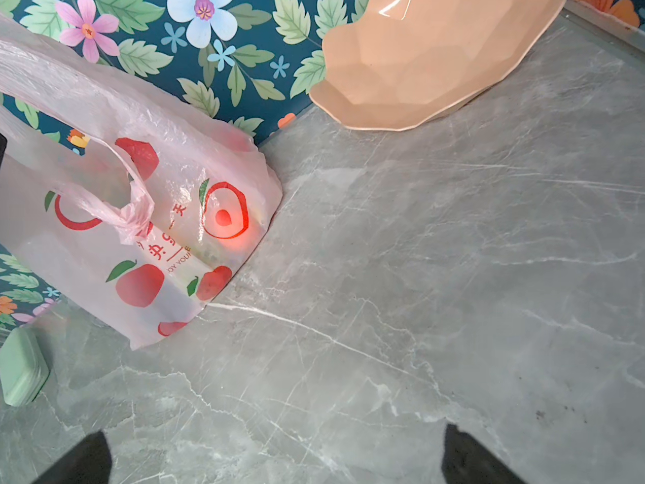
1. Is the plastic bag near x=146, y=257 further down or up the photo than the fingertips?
up
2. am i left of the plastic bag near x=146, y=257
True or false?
false
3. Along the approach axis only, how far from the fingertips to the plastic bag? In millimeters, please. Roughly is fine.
284 millimetres
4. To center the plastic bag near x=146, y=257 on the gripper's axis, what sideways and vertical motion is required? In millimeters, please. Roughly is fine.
left: 140 millimetres / down: 89 millimetres
